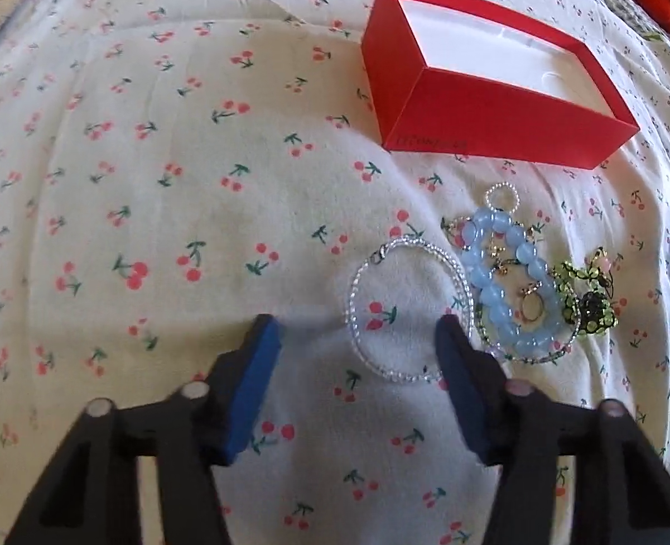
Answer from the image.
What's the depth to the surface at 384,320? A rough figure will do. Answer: approximately 6 in
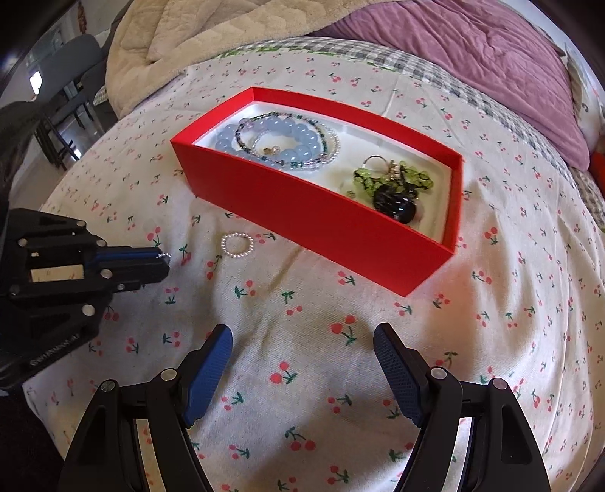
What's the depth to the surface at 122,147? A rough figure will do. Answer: approximately 9 in
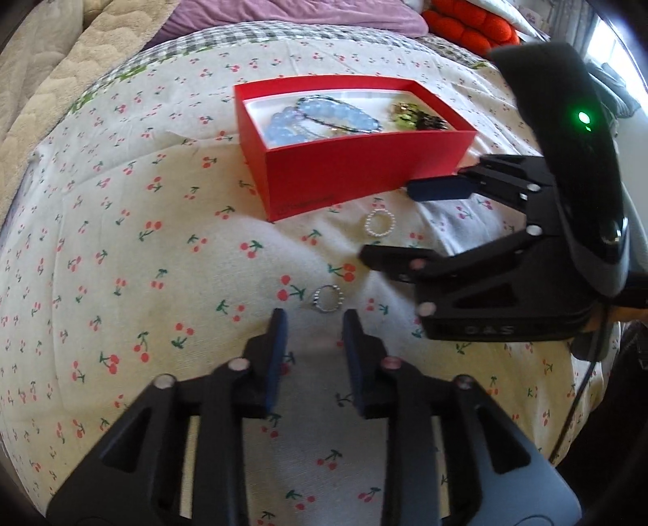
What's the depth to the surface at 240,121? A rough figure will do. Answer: approximately 6 in
